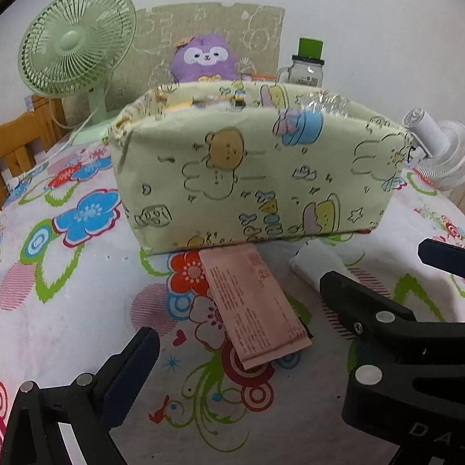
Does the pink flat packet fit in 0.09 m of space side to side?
Yep.
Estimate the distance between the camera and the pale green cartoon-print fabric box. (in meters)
0.128
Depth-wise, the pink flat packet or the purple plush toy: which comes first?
pink flat packet
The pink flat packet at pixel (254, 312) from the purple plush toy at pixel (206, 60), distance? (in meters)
0.488
